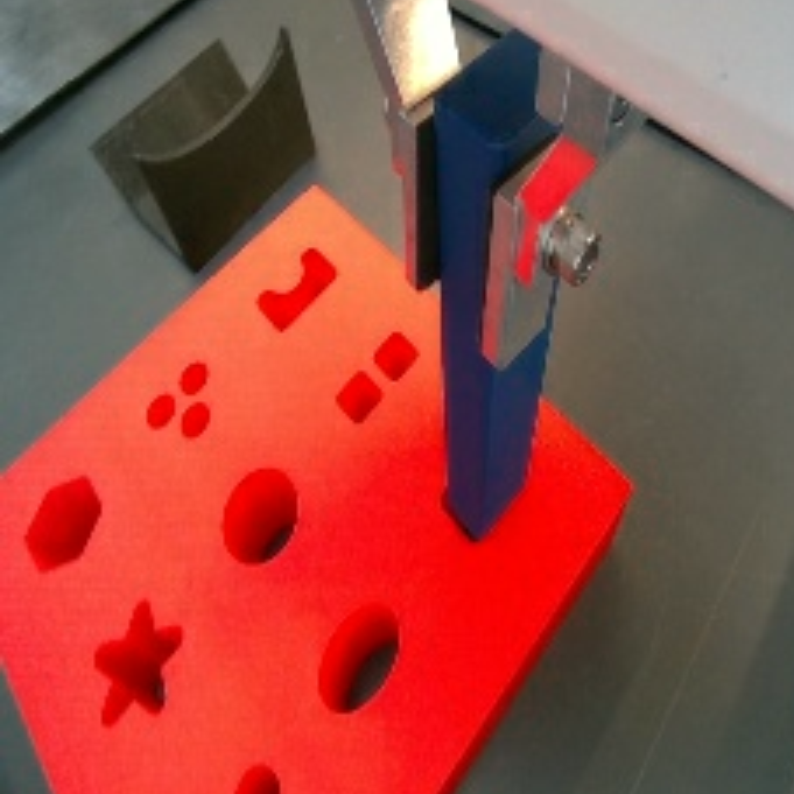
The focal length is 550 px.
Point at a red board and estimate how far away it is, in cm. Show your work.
Position in the image: (204, 557)
Endpoints: (82, 406), (460, 764)
Apparent size = √((460 − 82)² + (764 − 406)²) = 521 px
True size ≈ 23.0 cm
Distance = focal length × true size / apparent size = 550 × 23.0 / 521 = 24.3 cm
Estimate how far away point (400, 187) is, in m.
0.401
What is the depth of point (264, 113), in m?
0.376
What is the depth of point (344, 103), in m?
0.448
